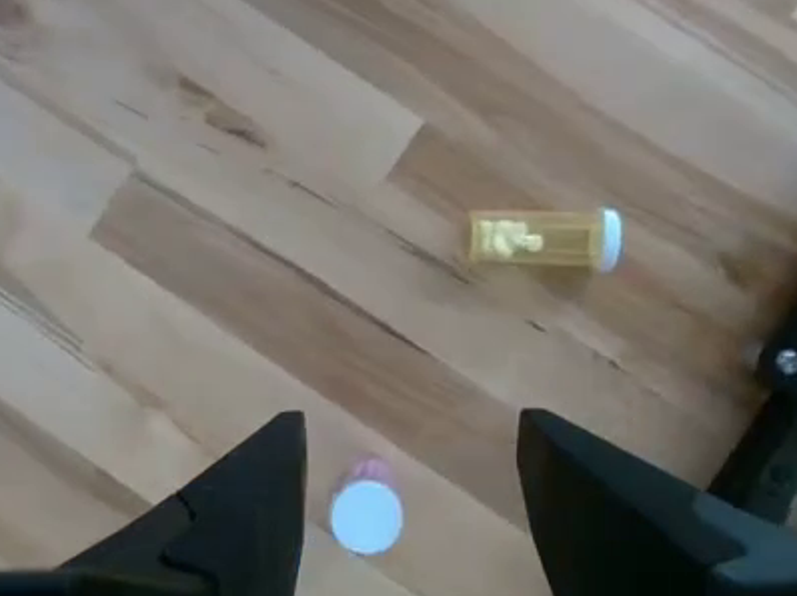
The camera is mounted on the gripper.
If someone looked at this image through the back of the sheet, on which side of the yellow bottle located at (545, 239) would they see the pink bottle located at (365, 515), left or right? Format: JSON Answer: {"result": "right"}
With pixel rows counted downward from the top edge, which has the larger row number, the yellow bottle located at (545, 239) or the pink bottle located at (365, 515)? Format: JSON Answer: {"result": "the pink bottle"}
If the pink bottle located at (365, 515) tows the yellow bottle located at (545, 239) behind it, which way is the pair heading in the image, right or left? Format: JSON Answer: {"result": "left"}
Would a line sliding down from the top of the photo reach the pink bottle located at (365, 515) before the yellow bottle located at (545, 239)? Format: JSON Answer: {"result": "no"}
